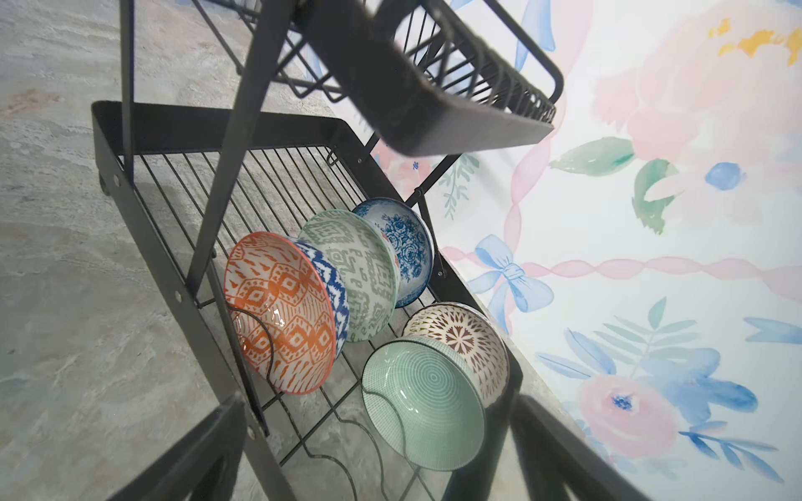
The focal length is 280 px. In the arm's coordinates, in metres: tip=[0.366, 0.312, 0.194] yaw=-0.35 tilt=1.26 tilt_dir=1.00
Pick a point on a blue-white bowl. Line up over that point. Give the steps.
Blue-white bowl: at (394, 218)
Where the gripper would land: (264, 456)
Offset right in the image ≈ 0.089 m
Offset up in the image ≈ 0.228 m
Image right, in the arm's axes = (cos(yaw), sin(yaw)) = (cos(-0.35), sin(-0.35)) = (0.939, -0.343)
Image up, in the arm's axes = (-sin(yaw), cos(yaw)) = (0.343, 0.939)
Move = offset right · image right + offset up · image up = 0.089 · (0.939, -0.343) + 0.228 · (0.343, 0.939) = (0.162, 0.184) m
Target = tip + move = (0.366, 0.312) + (0.162, 0.184) = (0.528, 0.496) m
Distance to move = √(0.162² + 0.184²) = 0.245 m
Lined up before moving (within 0.02 m)? 0.245 ≥ 0.02, so no
